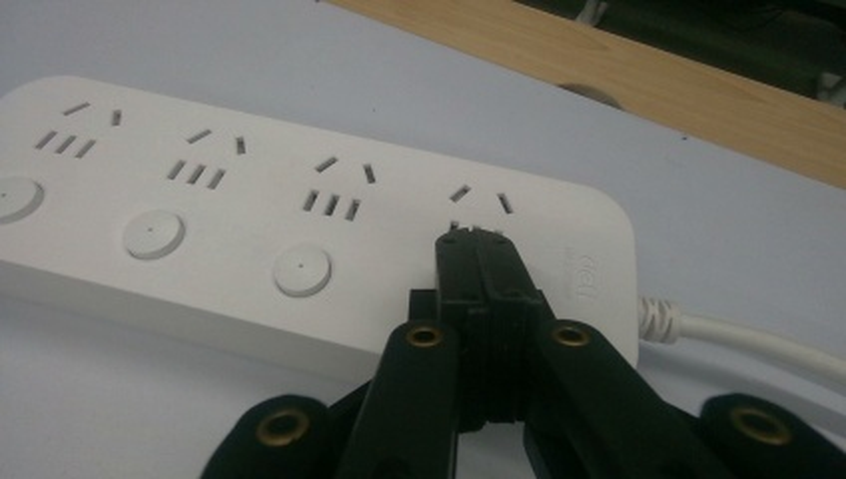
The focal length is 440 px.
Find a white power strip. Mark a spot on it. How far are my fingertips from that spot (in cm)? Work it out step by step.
Where the fingertips would meet: at (456, 264), depth: about 11.2 cm
White power strip: at (228, 228), depth: about 11.9 cm
Forward = object depth - fingertip depth = 11.9 - 11.2 = 0.7 cm
Right of the fingertips: about -6.2 cm
Down from the fingertips: about -0.9 cm
Straight-line distance = sqrt(forward^2 + right^2 + down^2) = sqrt(0.7^2 + (-6.2)^2 + (-0.9)^2) = 6.3 cm
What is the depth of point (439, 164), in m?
0.137
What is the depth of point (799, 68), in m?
1.431
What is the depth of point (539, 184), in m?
0.135
